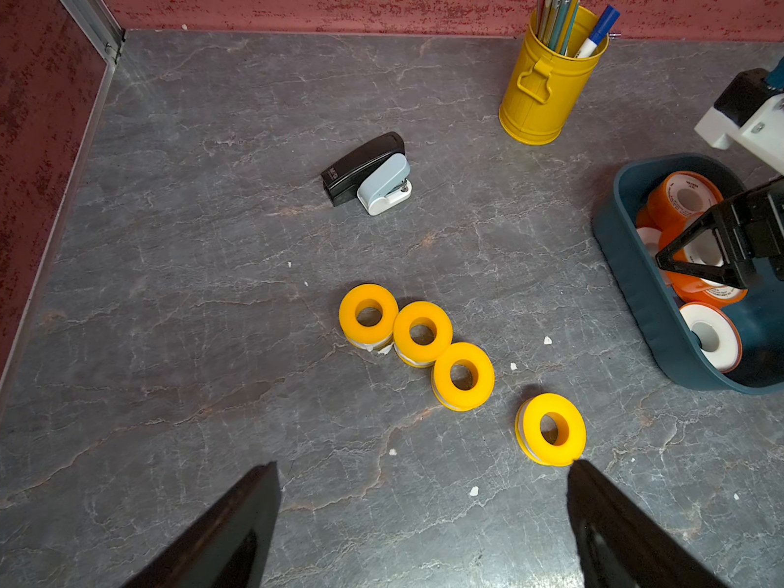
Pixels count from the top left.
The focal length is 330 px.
In the end effector's frame, what is the left/right and up/down move toward the yellow pen bucket at pixel (550, 78)? In centimetres, please. Use signs: + is right and down. 14.6, -12.0
Tell me how far the end effector's fingertips are from the yellow roll at pixel (461, 354). In centimetres, please. 22.5
What forward advance puts the fingertips level with the yellow pen bucket at pixel (550, 78)? In centimetres, please. 37.0
